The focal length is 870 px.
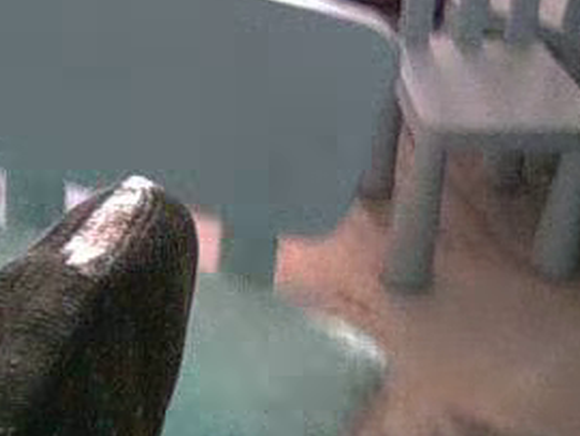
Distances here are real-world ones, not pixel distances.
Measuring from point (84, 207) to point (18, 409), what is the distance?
0.038 meters

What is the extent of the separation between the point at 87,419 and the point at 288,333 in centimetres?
57.8

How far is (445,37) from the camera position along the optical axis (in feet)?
4.897

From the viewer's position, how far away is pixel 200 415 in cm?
56.0

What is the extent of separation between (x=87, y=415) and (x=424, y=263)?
53.18 inches

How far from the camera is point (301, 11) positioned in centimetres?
64.5

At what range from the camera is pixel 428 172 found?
1.308m

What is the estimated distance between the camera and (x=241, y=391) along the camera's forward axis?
22.96 inches

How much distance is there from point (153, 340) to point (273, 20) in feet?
1.929

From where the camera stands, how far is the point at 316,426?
59.4cm

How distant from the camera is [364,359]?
0.674 meters

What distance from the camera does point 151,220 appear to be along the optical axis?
94 millimetres

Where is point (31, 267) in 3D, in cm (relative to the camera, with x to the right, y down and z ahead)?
(-2.3, 0.4, 8.1)

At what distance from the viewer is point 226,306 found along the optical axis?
656 mm

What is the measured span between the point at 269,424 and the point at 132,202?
49.2 cm

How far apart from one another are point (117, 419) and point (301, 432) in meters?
0.514

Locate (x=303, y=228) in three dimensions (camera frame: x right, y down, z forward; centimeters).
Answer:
(1.3, 0.8, 72.1)

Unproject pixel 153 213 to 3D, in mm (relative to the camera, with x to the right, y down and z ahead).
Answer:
(-14, -1, 95)
